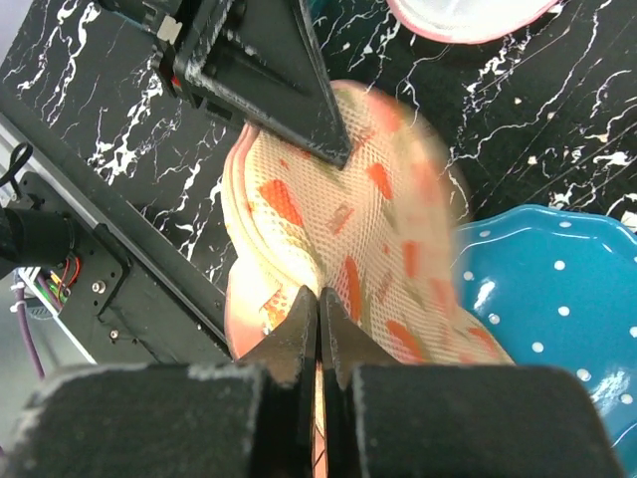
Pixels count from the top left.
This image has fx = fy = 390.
**The surface at (259, 232) farther than the surface at (363, 355) by, in centimeters? Just the number.**
4.8

**Next, the distance between the surface at (299, 321) and the surface at (554, 195). Measure in centimeters. Just the number.**
26.7

**What's the camera-distance offset of the surface at (135, 298) beyond the surface at (340, 324), in centimeters? Just the number.**
31.3

**What's the camera depth reading for the surface at (353, 302), in centimeters? Just the number.**
14.3

**Depth reading at the surface at (299, 321), in centimeters? Just the number.**
10.5

**How far are the surface at (259, 232) and the surface at (135, 298) from each other, in centimeters? Just the number.**
34.2

**What distance is the surface at (554, 195) from the camera at, in centimeters? Just the number.**
29.2

